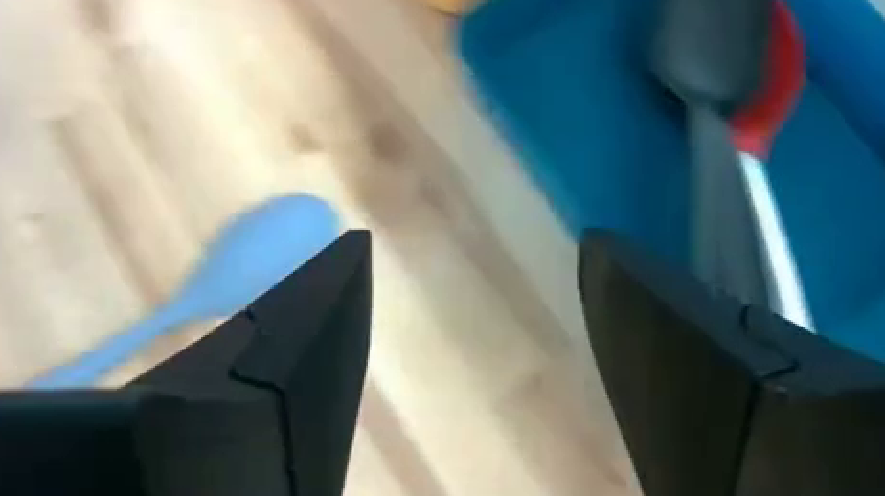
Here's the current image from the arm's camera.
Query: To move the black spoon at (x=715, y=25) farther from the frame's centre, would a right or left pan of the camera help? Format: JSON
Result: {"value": "left"}
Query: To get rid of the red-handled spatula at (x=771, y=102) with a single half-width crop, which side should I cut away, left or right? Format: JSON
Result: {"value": "right"}
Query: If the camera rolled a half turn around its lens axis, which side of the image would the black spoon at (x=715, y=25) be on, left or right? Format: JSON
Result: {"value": "left"}
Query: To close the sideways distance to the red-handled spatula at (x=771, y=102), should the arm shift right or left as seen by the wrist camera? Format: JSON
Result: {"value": "right"}
